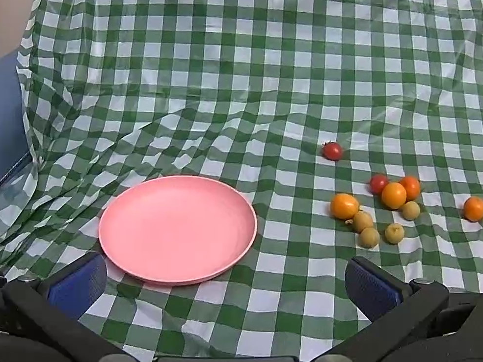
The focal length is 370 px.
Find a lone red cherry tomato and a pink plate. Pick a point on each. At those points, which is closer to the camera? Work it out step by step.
Lone red cherry tomato: pixel (332, 150), depth ~ 59.8 cm
Pink plate: pixel (177, 230), depth ~ 46.8 cm
Compare the depths: 46.8 < 59.8
Answer: pink plate
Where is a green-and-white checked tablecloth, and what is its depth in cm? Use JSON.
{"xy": [280, 49], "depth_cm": 71.0}
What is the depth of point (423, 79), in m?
0.625
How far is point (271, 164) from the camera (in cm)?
59.1
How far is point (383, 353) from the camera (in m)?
0.059
